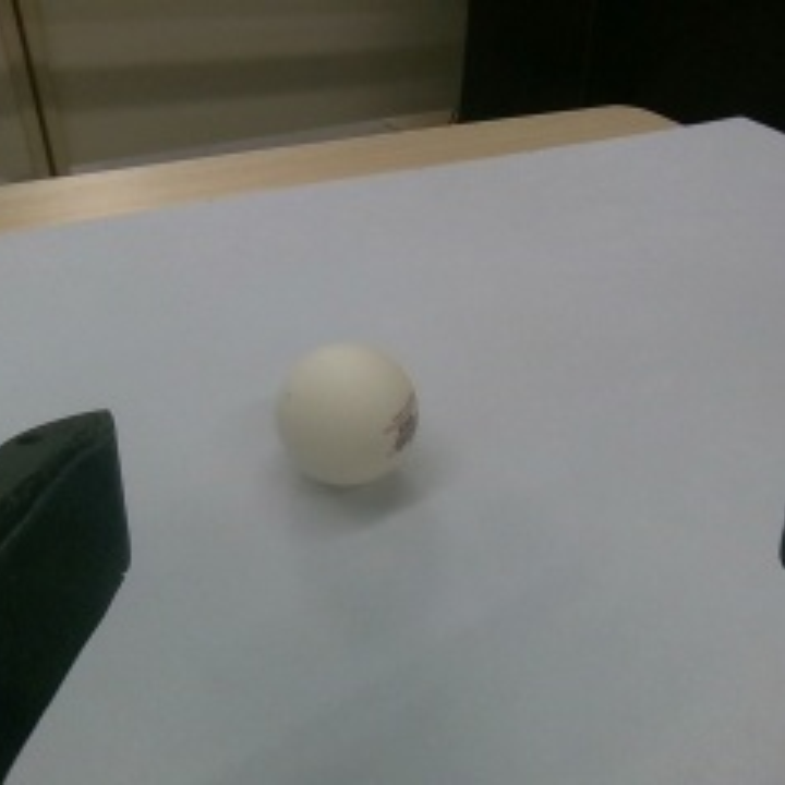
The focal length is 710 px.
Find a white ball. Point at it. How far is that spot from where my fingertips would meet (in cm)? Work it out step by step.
Where the fingertips would meet: at (443, 440), depth ≈ 11.4 cm
White ball: at (345, 403), depth ≈ 18.3 cm
Forward = object depth - fingertip depth = 18.3 - 11.4 = 6.9 cm
Right of the fingertips ≈ -1.9 cm
Down from the fingertips ≈ -0.5 cm
Straight-line distance = √(forward² + right² + down²) = √(6.9² + (-1.9)² + (-0.5)²) = 7.2 cm
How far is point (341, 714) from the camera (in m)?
0.154
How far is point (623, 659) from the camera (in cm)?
17.0
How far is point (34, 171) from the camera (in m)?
1.330
